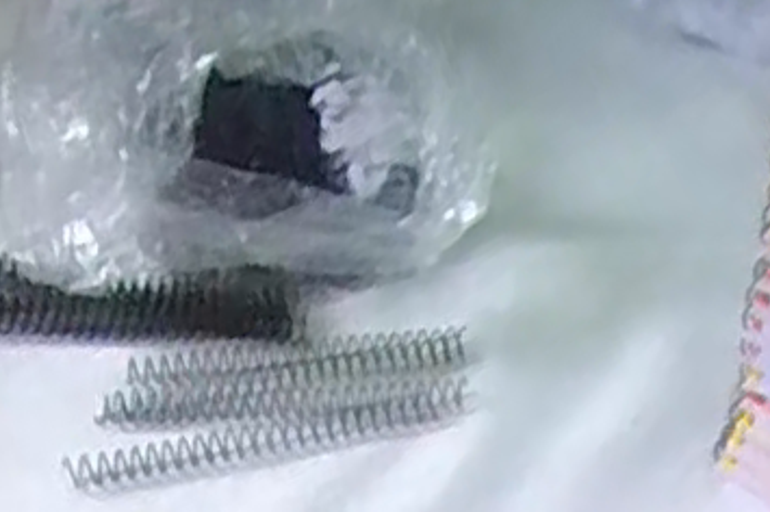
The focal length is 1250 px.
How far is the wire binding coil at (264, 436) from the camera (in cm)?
51.4
